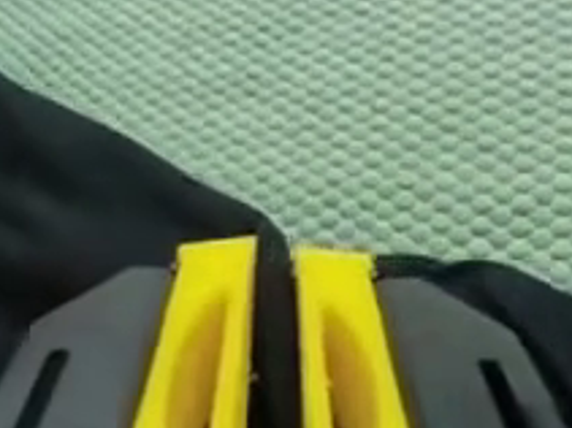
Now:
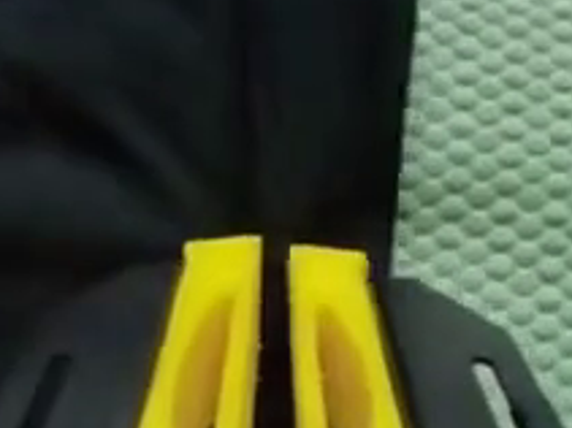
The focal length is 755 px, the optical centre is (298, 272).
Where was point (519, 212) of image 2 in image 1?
out of view
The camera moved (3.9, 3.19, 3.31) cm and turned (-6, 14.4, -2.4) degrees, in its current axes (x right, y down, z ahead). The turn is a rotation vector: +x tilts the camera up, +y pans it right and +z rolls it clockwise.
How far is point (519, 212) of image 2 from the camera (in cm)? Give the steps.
Same point in image 1: out of view, so can't triangulate
Depth by eye: about 15.9 cm
